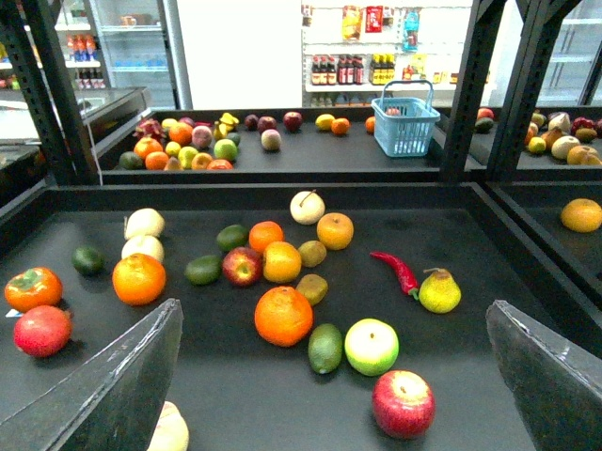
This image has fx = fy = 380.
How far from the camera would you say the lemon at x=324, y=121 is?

1812 millimeters

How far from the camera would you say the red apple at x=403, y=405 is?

471 millimeters

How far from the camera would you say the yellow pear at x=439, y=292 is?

677 millimeters

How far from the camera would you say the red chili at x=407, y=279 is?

750 millimeters

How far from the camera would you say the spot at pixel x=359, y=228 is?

960 millimeters

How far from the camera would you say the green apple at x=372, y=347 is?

560 millimeters

